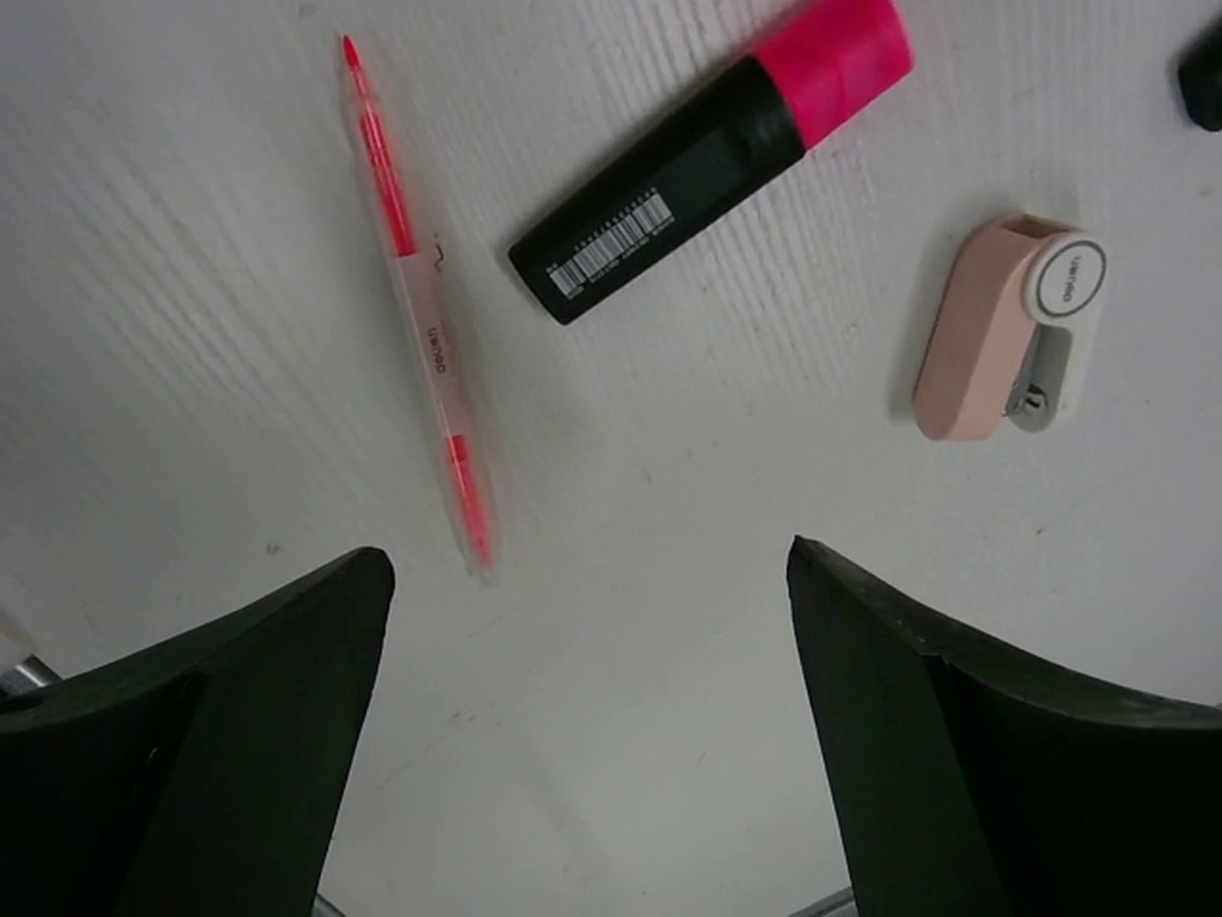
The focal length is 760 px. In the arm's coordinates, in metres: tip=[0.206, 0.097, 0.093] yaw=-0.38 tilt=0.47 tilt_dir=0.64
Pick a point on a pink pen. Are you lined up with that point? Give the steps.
Pink pen: at (413, 272)
Spot straight below the gripper: (530, 420)
Gap right in the picture ≈ -0.026 m
Gap up in the picture ≈ 0.044 m
Picture right, in the arm's axes = (cos(yaw), sin(yaw)) = (cos(-0.38), sin(-0.38)) = (0.929, -0.371)
Picture up, in the arm's axes = (-sin(yaw), cos(yaw)) = (0.371, 0.929)
Move = gap right × picture right + gap up × picture up = -0.026 × (0.929, -0.371) + 0.044 × (0.371, 0.929) = (-0.008, 0.051) m
Target = tip + move = (0.206, 0.097) + (-0.008, 0.051) = (0.198, 0.148) m
Length of the move = √((-0.008)² + 0.051²) = 0.052 m
Lined up (within 0.02 m)? 0.052 ≥ 0.02, so no
